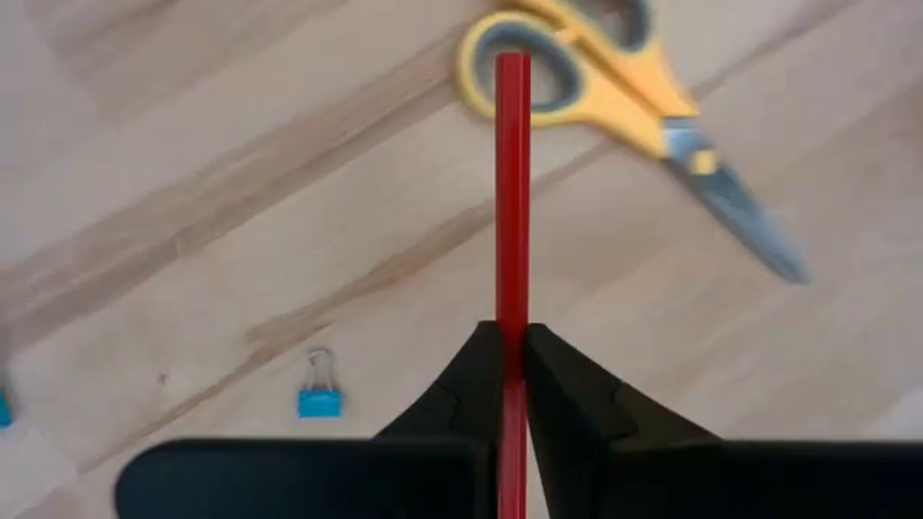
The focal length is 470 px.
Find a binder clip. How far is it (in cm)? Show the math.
Pixel: (319, 397)
Edge pixels: (319, 349), (319, 417)
Size in pixels = 417 − 349 = 68 px
Real size ≈ 2.6 cm
Depth = focal length × real size ÷ size in pixels = 470 × 2.6 ÷ 68 = 18.0 cm
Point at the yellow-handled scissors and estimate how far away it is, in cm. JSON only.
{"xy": [623, 94], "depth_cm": 17.4}
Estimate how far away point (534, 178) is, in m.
0.180
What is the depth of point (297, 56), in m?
0.158
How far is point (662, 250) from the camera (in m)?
0.195
